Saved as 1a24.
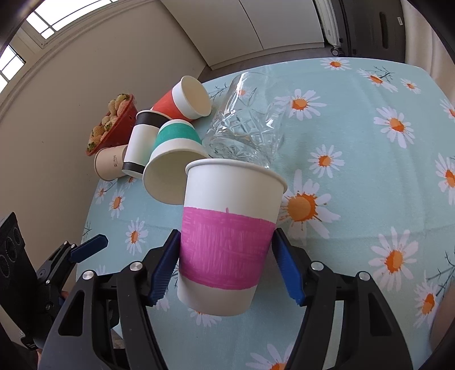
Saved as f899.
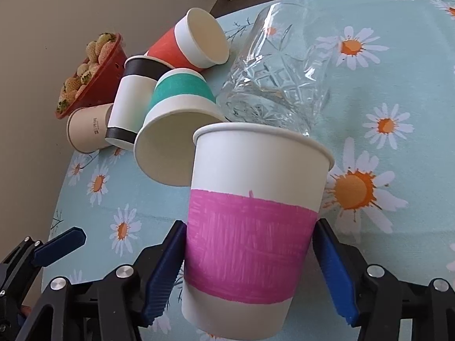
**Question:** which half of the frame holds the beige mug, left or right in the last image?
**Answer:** left

